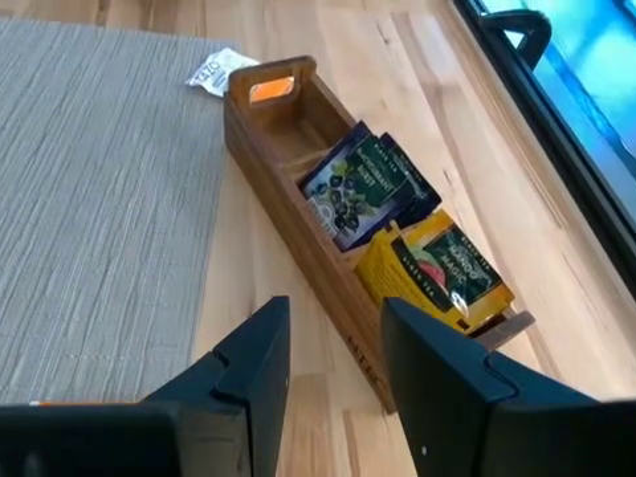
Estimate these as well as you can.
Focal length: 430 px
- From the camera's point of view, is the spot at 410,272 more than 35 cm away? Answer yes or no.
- no
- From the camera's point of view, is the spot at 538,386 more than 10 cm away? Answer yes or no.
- no
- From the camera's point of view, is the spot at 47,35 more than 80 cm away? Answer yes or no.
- no
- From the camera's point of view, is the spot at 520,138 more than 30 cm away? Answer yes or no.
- yes
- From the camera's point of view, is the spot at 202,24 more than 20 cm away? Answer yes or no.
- yes
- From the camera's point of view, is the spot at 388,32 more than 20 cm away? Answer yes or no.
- yes
